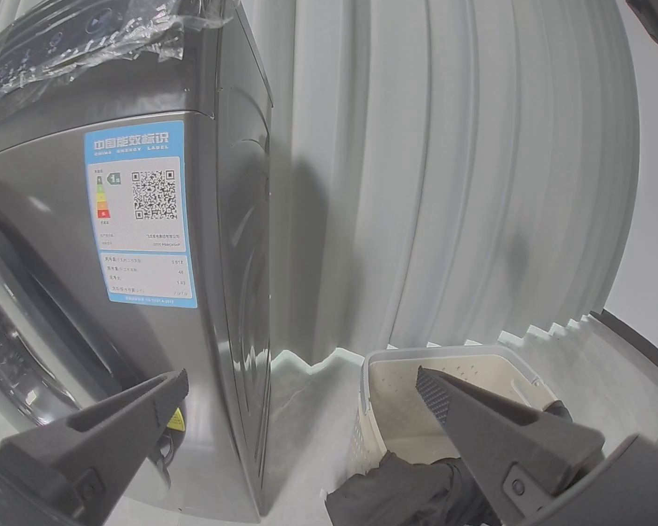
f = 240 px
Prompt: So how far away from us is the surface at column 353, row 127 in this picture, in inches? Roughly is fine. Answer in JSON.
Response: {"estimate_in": 24}

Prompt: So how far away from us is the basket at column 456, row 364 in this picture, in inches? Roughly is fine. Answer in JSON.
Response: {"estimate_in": 20}

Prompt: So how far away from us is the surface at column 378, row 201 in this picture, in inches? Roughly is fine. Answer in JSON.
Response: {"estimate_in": 29}

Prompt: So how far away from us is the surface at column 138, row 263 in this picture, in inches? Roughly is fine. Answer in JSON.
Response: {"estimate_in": 5}

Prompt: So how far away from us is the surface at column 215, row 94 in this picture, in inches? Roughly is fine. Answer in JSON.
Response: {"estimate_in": 4}

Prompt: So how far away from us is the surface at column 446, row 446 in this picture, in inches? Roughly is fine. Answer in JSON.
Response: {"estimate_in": 23}

